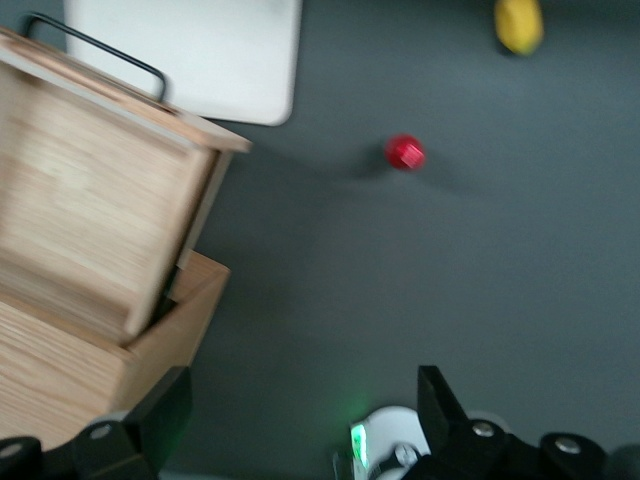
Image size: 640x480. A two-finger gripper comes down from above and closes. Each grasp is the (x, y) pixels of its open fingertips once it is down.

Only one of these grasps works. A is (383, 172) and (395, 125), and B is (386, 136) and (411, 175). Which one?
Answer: B

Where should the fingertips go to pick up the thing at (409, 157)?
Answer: [[396, 175], [410, 129]]

